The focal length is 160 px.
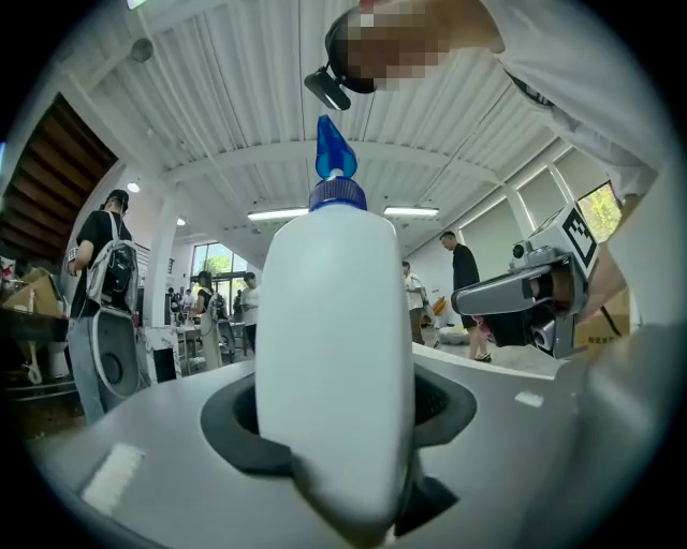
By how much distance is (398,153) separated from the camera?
1754 mm

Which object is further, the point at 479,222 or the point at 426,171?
the point at 479,222

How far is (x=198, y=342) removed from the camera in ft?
7.88

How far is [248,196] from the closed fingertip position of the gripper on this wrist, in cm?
309.1

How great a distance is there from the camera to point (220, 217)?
2.67m

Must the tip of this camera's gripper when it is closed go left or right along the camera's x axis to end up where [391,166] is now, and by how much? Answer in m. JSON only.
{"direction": "right", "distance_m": 0.751}

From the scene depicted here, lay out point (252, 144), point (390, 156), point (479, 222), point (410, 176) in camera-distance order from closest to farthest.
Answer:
point (252, 144), point (390, 156), point (410, 176), point (479, 222)

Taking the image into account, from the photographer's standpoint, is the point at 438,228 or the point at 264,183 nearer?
the point at 264,183

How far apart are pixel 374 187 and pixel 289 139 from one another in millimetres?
1675

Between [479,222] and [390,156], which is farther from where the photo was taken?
[479,222]

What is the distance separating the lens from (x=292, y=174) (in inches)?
83.57

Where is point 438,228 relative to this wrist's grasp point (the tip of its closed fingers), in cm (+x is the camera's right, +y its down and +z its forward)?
(268.1, -133.3, 398.9)

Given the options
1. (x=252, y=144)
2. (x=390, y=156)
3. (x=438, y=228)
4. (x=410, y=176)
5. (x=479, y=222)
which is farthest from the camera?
(x=438, y=228)

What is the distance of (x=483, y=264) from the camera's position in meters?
3.13

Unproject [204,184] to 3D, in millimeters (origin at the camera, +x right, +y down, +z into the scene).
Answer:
(-2094, -1351, 1810)

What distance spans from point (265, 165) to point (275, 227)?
175.7 centimetres

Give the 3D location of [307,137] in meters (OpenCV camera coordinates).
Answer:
(-0.420, -1.611, 1.550)

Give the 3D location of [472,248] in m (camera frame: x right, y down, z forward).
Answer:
(3.221, -0.645, 3.371)

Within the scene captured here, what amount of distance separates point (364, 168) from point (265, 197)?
1.72 m

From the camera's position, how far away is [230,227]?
3133 millimetres

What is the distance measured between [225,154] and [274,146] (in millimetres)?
597

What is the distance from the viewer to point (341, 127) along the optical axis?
1502mm

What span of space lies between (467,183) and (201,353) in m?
6.05

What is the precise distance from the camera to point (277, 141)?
1504 mm

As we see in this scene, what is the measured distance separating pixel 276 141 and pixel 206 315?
250.5cm

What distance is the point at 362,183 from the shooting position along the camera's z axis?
259.9cm
